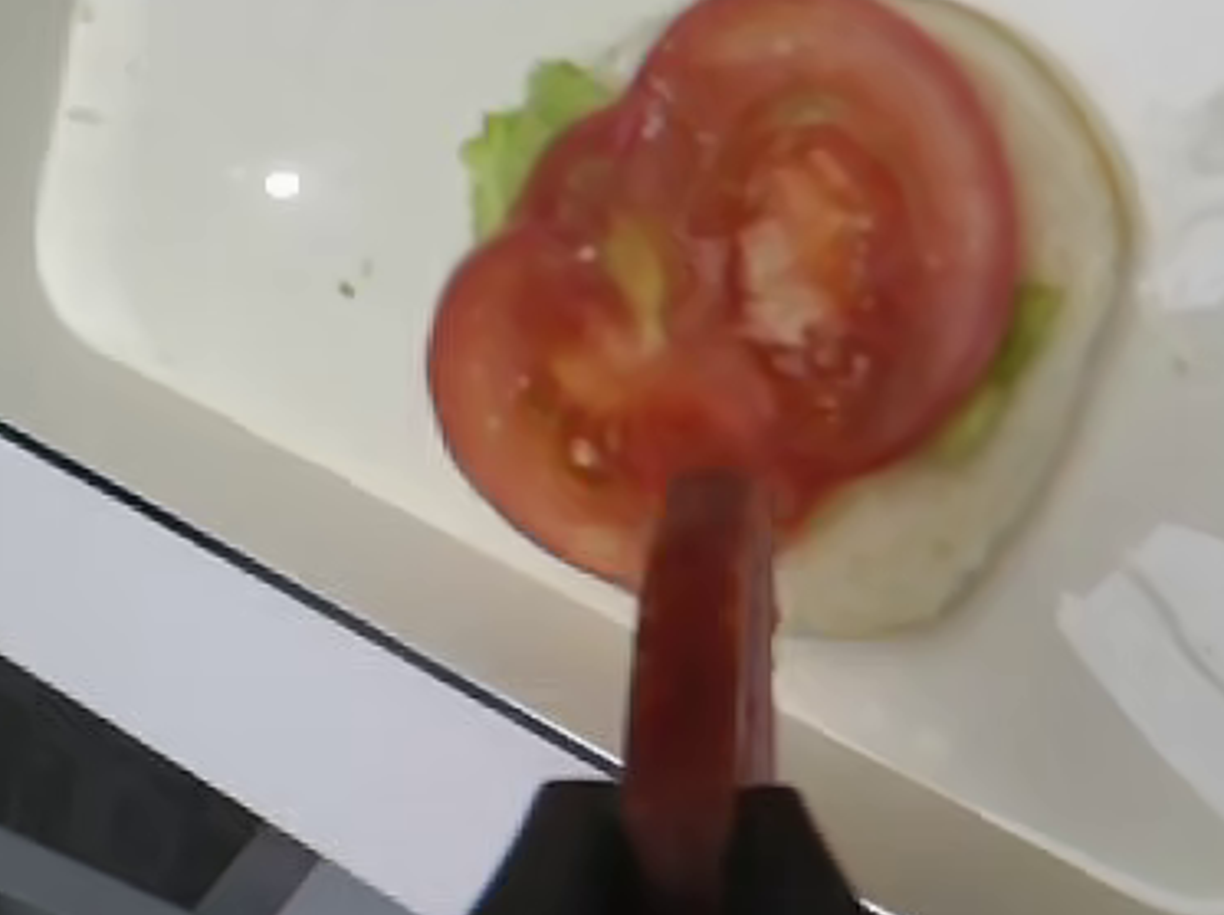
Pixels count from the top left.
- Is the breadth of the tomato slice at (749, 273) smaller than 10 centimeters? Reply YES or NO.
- YES.
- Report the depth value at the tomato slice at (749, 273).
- 8.2 inches.
